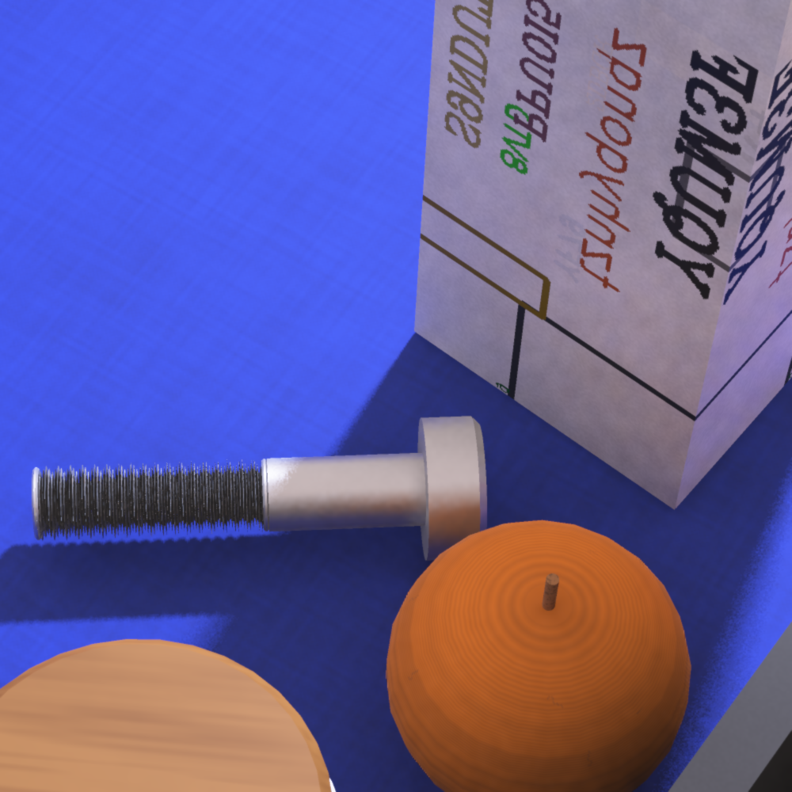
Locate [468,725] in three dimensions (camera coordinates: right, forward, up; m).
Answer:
(0.014, 0.524, -0.063)

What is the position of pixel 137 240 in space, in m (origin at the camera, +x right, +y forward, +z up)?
(-0.060, 0.637, 0.036)

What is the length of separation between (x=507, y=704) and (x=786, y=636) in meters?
0.084

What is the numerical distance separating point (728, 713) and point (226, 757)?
0.084 metres

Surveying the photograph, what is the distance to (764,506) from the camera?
1.981 ft

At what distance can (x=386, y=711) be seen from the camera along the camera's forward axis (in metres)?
0.574

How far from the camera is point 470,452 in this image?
57.3 centimetres

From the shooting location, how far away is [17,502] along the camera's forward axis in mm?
599

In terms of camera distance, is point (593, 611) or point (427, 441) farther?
point (427, 441)

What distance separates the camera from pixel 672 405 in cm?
57.2

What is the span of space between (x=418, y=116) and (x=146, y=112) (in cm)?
6.5

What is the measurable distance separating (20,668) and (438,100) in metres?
0.147

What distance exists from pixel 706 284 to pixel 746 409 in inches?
2.98

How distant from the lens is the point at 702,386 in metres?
0.560

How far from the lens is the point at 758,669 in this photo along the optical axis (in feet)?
1.468

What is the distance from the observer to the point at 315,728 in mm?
572

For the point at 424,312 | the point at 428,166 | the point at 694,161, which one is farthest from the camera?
the point at 424,312

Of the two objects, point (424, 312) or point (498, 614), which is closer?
point (498, 614)

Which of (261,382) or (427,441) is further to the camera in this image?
(261,382)

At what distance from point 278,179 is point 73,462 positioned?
0.294ft

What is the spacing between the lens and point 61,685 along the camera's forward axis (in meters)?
0.466

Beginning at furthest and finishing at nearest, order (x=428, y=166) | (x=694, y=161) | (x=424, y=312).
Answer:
(x=424, y=312) > (x=428, y=166) > (x=694, y=161)

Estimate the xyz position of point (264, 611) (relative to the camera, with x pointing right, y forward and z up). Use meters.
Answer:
(-0.028, 0.586, -0.046)
